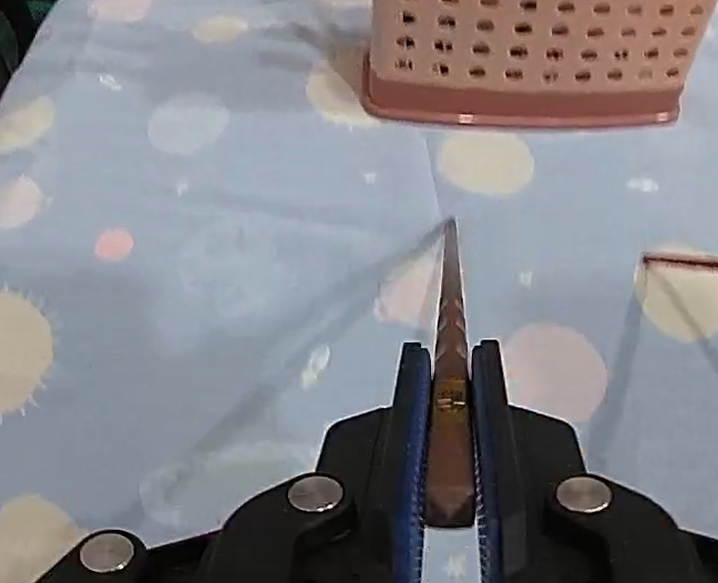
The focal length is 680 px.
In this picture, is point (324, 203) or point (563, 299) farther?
point (324, 203)

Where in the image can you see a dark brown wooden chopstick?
(449,341)

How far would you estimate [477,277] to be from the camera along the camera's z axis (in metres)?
0.300

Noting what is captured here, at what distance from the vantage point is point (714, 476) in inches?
9.67

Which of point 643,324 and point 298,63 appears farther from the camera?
point 298,63

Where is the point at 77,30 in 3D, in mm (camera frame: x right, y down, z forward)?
(-191, -163, 399)

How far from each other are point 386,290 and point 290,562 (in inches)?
8.97

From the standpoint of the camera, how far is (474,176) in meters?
0.333

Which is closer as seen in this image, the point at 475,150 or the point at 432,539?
the point at 432,539

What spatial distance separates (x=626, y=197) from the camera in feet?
1.073

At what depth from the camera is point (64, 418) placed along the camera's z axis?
0.260m

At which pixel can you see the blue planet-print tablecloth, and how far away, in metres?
(183,242), 0.309 metres

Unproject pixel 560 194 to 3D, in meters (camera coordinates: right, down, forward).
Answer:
(0.100, -0.047, 0.327)

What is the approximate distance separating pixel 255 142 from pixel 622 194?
19.2 centimetres

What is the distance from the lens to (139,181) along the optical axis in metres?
0.328

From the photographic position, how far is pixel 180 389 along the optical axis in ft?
0.885

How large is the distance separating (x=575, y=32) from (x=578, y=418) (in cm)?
18.6

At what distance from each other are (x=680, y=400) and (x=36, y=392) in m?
0.271

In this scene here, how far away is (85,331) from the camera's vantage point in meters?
0.282
